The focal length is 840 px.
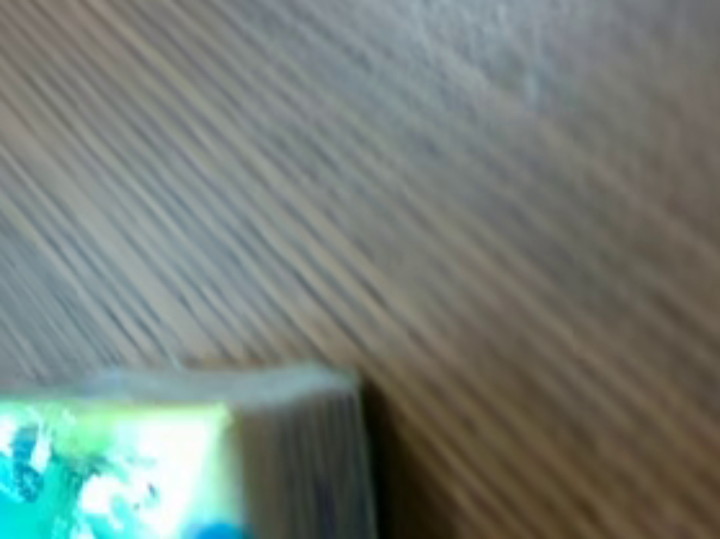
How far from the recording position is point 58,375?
130mm

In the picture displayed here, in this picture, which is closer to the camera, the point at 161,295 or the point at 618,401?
the point at 618,401

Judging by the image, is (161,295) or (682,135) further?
(161,295)

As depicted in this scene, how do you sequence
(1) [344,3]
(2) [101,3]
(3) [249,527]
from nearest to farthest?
(3) [249,527]
(1) [344,3]
(2) [101,3]

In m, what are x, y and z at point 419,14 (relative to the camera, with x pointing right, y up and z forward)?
(0.006, 0.028, 0.095)

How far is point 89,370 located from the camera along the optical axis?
0.126 meters

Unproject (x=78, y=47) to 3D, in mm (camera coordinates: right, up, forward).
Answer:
(-42, 33, 123)

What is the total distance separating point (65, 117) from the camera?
0.413 feet

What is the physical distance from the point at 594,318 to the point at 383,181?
0.091 feet

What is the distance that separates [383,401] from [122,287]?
0.046 meters

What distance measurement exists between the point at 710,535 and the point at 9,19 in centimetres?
12.2

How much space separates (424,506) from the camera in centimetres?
9.7

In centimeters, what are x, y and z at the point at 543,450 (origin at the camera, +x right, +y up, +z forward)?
(1.9, -1.9, 9.0)

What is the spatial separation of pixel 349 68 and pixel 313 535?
0.173 ft

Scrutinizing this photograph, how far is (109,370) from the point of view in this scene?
0.123m

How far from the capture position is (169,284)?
4.58 inches

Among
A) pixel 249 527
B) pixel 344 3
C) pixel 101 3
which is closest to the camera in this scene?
pixel 249 527

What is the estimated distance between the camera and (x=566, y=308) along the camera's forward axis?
88mm

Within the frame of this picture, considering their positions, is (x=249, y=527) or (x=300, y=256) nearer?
(x=249, y=527)

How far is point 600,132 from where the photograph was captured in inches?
3.38

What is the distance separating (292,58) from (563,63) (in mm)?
33

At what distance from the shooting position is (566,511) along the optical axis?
89 mm
